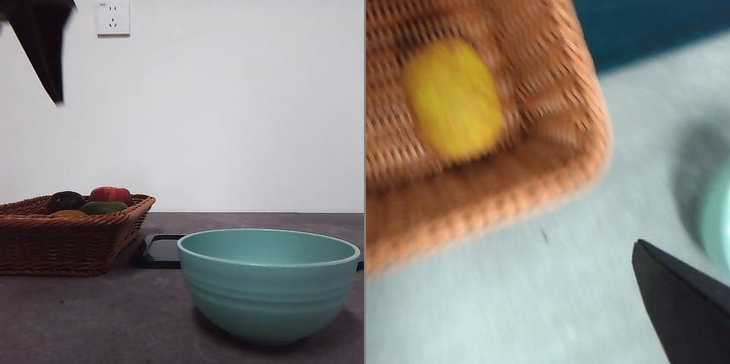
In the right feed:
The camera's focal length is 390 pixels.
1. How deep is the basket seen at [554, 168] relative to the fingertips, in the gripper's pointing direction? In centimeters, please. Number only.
11.0
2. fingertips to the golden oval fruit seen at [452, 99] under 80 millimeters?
No.
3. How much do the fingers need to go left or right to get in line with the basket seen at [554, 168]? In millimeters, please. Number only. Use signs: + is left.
-37
